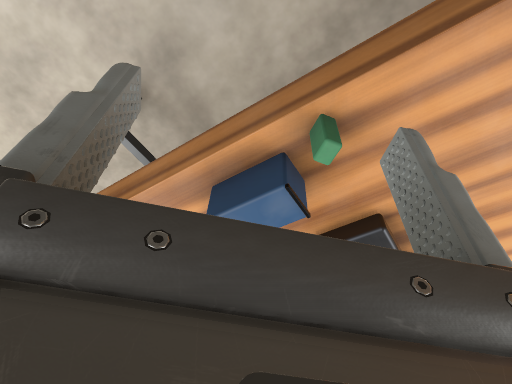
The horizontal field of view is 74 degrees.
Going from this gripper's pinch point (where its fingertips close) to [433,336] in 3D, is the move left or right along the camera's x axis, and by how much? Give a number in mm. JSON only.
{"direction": "right", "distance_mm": 24}

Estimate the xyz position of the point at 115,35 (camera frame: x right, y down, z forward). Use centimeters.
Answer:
(-45.9, -51.1, 111.8)

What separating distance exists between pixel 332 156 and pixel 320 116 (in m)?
0.048

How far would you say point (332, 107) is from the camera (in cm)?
33.5

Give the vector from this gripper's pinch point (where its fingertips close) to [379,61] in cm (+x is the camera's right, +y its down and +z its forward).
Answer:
(10.6, -8.6, 16.2)

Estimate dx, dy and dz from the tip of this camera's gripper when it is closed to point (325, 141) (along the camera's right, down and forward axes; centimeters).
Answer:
(5.5, -1.2, 15.4)

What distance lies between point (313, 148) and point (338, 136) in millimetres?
25

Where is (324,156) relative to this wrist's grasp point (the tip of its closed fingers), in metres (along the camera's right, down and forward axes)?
(0.056, 0.000, 0.163)

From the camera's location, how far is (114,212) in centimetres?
6.3

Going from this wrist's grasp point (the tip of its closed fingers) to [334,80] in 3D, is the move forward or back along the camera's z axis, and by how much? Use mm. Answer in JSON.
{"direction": "forward", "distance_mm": 186}

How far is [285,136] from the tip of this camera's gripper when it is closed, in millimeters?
212

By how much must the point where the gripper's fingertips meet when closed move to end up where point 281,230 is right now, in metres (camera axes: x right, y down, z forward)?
(-0.001, 0.040, -0.080)

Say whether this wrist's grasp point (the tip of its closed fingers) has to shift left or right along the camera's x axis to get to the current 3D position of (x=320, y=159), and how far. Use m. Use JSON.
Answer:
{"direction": "right", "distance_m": 0.053}

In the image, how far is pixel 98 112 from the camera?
107 millimetres

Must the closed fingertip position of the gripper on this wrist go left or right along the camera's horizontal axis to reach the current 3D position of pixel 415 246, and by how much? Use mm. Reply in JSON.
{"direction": "right", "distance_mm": 50}

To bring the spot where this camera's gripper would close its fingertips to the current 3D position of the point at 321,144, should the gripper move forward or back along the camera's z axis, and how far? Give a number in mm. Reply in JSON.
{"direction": "forward", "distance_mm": 158}

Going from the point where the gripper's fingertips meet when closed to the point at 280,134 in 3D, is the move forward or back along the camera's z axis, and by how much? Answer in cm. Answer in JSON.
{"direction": "forward", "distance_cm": 20.8}

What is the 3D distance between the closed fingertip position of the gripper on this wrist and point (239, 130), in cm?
23.5

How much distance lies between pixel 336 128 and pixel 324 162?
3.6cm

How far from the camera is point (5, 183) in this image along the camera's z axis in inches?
2.44
